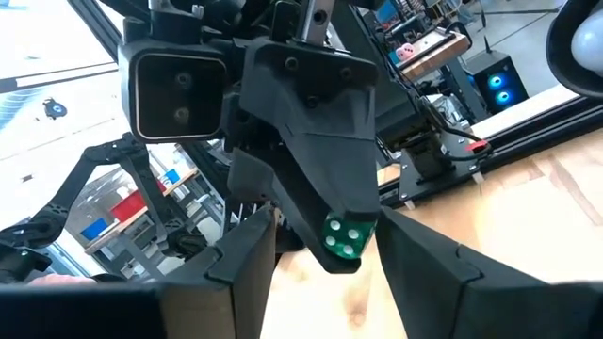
point column 36, row 114 to point column 460, row 189 depth separation - 2889 mm
measured distance point column 431, row 122 to point column 231, row 82 - 388 mm
range point column 338, row 161 to point column 460, row 189 - 419 mm
d(point column 17, row 157, point column 36, row 114) - 503 mm
point column 431, row 122 depth - 456 mm
point column 231, row 82 depth (from camera) - 144 mm
